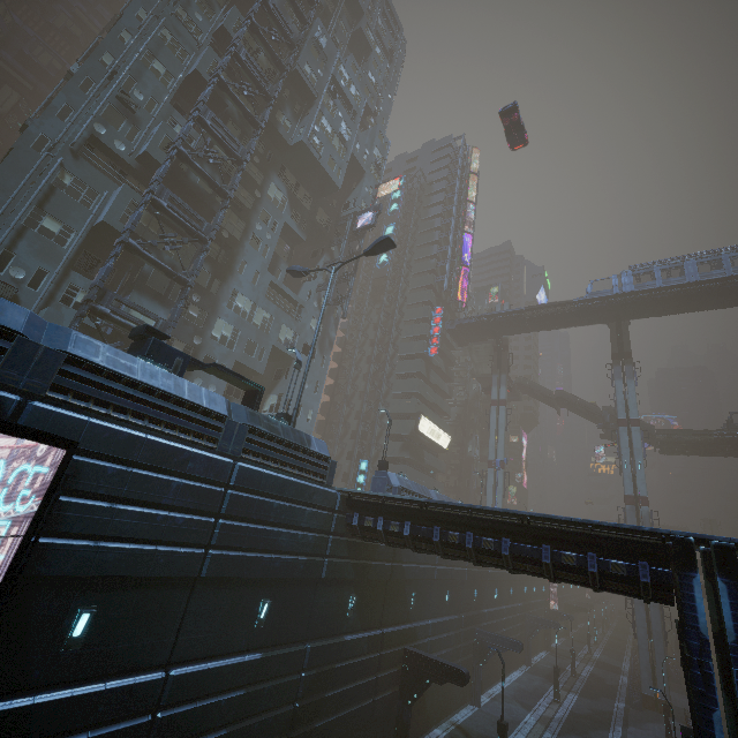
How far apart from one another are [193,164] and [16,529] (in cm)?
2494

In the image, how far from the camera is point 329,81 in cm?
3762

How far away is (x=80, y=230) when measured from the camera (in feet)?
71.2

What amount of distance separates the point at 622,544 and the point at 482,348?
171 feet

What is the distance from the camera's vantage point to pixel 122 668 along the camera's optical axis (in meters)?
9.75

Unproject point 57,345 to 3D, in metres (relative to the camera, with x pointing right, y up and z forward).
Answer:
(-8.00, 0.61, 9.46)

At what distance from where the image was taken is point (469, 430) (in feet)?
222

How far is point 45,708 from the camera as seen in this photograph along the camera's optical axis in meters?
8.28

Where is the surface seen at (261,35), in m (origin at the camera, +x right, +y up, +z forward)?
(-9.21, 28.53, 31.53)

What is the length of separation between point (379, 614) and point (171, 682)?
11.6m

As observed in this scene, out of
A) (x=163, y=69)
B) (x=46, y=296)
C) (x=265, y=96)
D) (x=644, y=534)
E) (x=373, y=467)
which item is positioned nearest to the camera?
(x=644, y=534)

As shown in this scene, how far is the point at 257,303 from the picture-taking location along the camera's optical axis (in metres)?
32.1

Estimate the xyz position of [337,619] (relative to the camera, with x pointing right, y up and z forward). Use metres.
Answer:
(-1.44, -11.37, 16.73)

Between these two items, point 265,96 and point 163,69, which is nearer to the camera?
point 163,69

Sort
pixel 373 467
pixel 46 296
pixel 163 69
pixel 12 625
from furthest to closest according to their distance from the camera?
pixel 373 467 → pixel 163 69 → pixel 46 296 → pixel 12 625

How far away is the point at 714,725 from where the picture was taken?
9.20 m

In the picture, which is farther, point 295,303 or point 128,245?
point 295,303

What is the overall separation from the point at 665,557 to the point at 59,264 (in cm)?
3021

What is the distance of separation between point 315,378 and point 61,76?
180 ft

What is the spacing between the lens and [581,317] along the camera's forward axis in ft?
162

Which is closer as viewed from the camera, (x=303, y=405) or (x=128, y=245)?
(x=128, y=245)

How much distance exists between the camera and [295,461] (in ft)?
51.1

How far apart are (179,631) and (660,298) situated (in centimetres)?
5393
